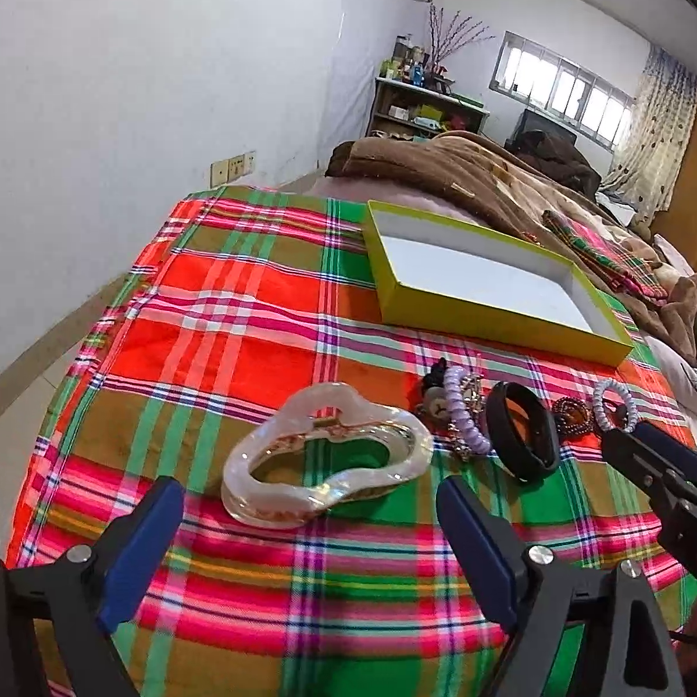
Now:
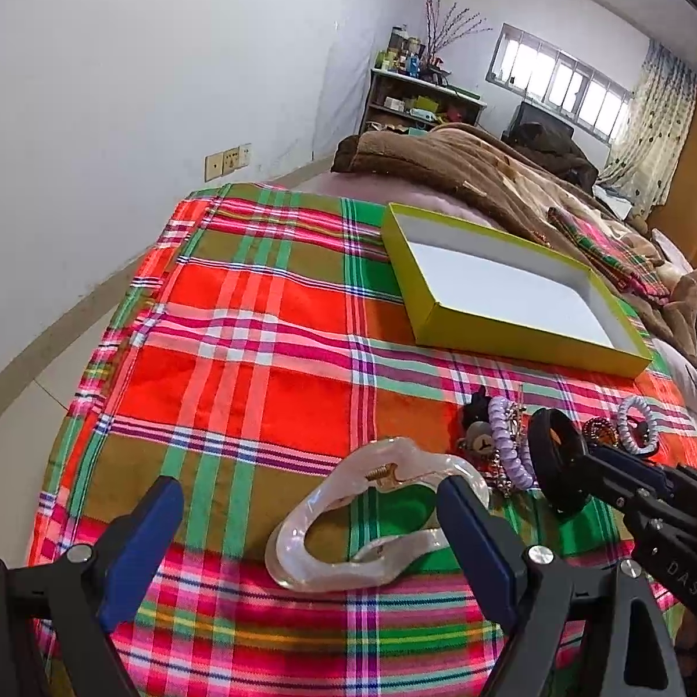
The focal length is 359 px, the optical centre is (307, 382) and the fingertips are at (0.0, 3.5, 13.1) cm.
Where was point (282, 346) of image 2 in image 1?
[256, 320]
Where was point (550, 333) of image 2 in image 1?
[515, 313]
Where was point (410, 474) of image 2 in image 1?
[354, 420]
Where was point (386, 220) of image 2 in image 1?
[366, 216]
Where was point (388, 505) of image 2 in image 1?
[343, 458]
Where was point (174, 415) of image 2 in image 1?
[156, 374]
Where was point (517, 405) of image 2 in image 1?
[476, 375]
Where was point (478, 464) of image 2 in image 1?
[437, 429]
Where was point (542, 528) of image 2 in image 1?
[502, 494]
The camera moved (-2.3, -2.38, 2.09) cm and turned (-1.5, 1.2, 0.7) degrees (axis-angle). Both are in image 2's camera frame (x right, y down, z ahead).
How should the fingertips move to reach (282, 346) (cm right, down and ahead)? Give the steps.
Match in image 1: (256, 320)
Lens distortion: small
Corrected for the turn = (256, 320) rotated by (1.5, -1.2, -0.7) degrees = (247, 311)
Parallax in x = 247 - 282 = -35 px
Pixels from centre = 247 - 307 = -60 px
Depth = (focal length × move right - pixels from centre × move ahead) / parallax = (359 × (-2.3) - (-60) × 2.09) / (-35) = (-825.7 - (-125.4)) / (-35) = -700.3 / (-35) = 20.0 cm
Right of the camera = (x - centre x) × depth / focal length = (282 - 307) × 20.0 / 359 = -1.4 cm
Down from the camera = (y - centre y) × depth / focal length = (346 - 382) × 20.0 / 359 = -2.0 cm
From the fingertips = (right, down, depth) - fingertips = (-1.4, -2.0, 20.0) - (0.0, 3.5, 13.1) = (-1.4, -5.5, 6.9) cm
Between the fingers? no
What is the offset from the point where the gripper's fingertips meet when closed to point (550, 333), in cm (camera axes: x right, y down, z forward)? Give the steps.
Match in image 1: (515, 313)
Lens distortion: too large to triangulate
Depth by eye ≈ 20.6 cm
Right of the camera ≈ 16.9 cm
Down from the camera ≈ -3.4 cm
From the fingertips = (right, down, depth) - fingertips = (16.9, -3.4, 20.6) - (0.0, 3.5, 13.1) = (16.9, -6.9, 7.5) cm
Between the fingers? no
